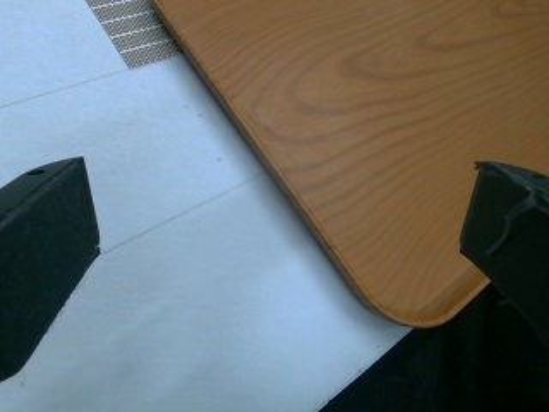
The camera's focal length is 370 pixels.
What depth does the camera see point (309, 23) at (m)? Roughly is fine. 0.26 m.
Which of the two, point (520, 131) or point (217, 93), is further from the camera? Point (520, 131).
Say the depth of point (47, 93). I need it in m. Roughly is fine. 0.18 m.
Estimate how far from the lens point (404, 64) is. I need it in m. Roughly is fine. 0.26 m.
